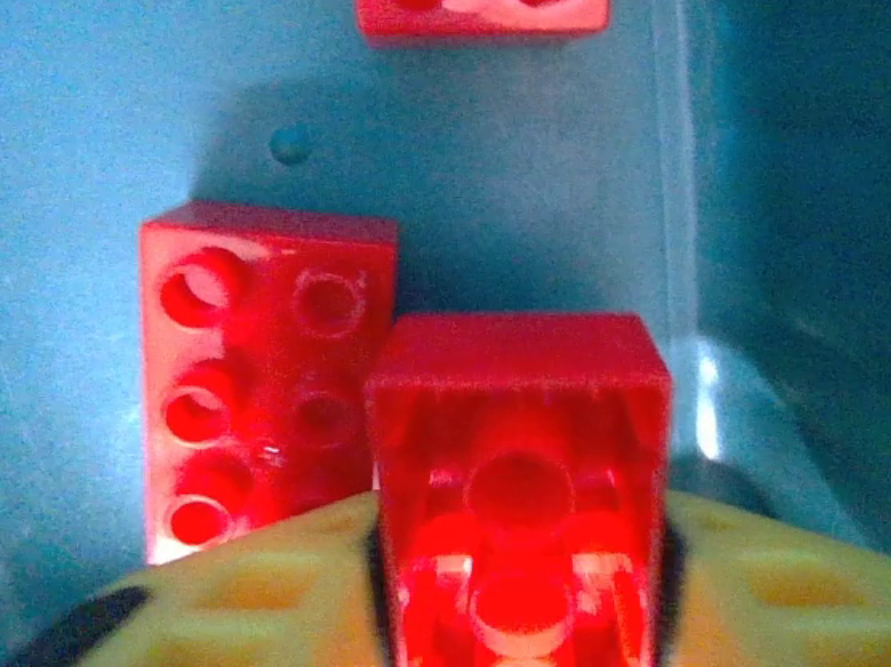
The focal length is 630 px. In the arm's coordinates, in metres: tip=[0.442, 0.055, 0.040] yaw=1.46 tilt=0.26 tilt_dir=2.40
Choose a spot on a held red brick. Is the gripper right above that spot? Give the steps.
Held red brick: at (515, 459)
Where the gripper would land: (523, 522)
Error right in the picture ≈ -0.003 m
Error up in the picture ≈ 0.022 m
Picture right, in the arm's axes = (cos(yaw), sin(yaw)) = (cos(1.46), sin(1.46)) = (0.111, 0.994)
Picture up, in the arm's axes = (-sin(yaw), cos(yaw)) = (-0.994, 0.111)
Move = error right * picture right + error up * picture up = -0.003 * (0.111, 0.994) + 0.022 * (-0.994, 0.111) = (-0.022, -0.001) m
New position = tip + move = (0.442, 0.055) + (-0.022, -0.001) = (0.420, 0.054) m
Length of the move = sqrt((-0.022)^2 + (-0.001)^2) = 0.022 m
Lined up (within 0.02 m)? 0.022 >= 0.02, so no
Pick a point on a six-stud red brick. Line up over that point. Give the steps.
Six-stud red brick: at (264, 371)
Where the gripper would land: (523, 522)
Error right in the picture ≈ -0.035 m
Error up in the picture ≈ 0.025 m
Picture right, in the arm's axes = (cos(yaw), sin(yaw)) = (cos(1.46), sin(1.46)) = (0.111, 0.994)
Picture up, in the arm's axes = (-sin(yaw), cos(yaw)) = (-0.994, 0.111)
Move = error right * picture right + error up * picture up = -0.035 * (0.111, 0.994) + 0.025 * (-0.994, 0.111) = (-0.029, -0.032) m
New position = tip + move = (0.442, 0.055) + (-0.029, -0.032) = (0.413, 0.023) m
Length of the move = sqrt((-0.029)^2 + (-0.032)^2) = 0.043 m
Lined up to begin with (within 0.02 m)? 0.043 >= 0.02, so no
